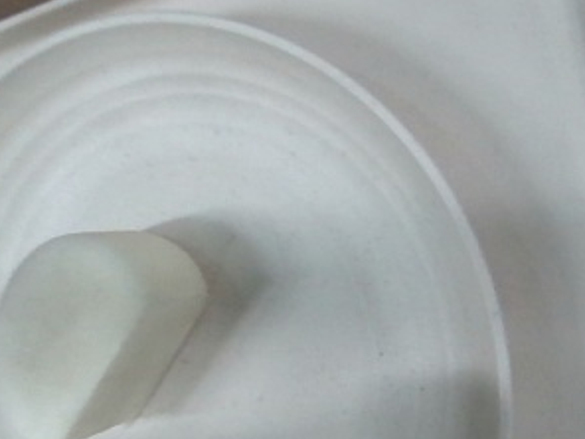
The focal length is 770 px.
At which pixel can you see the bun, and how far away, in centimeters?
(99, 335), 19.6 centimeters

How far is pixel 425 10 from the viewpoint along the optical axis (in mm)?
201

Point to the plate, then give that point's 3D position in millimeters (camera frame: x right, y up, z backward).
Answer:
(202, 354), at (-27, -41, -229)

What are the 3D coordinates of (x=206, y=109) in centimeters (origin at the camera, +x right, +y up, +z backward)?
(-2.4, 3.1, -22.2)

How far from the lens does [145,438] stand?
9.43 inches

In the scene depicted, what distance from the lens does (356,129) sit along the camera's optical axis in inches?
8.06

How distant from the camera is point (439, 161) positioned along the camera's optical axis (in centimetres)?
20.1

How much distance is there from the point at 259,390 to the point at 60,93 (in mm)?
106

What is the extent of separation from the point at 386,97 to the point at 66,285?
3.84 inches

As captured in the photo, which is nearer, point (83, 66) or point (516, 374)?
point (516, 374)

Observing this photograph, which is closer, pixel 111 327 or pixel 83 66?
pixel 111 327

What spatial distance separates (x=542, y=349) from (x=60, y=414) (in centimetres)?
12.7

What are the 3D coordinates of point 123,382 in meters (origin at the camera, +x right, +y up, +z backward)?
(-0.045, -0.044, -0.207)

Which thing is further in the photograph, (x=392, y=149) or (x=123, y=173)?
(x=123, y=173)

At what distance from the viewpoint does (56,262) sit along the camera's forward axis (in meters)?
0.20

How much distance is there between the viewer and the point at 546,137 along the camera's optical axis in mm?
190

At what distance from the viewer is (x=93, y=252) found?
19.9 cm

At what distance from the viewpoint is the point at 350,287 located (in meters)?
0.21

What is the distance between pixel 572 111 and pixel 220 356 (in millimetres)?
120
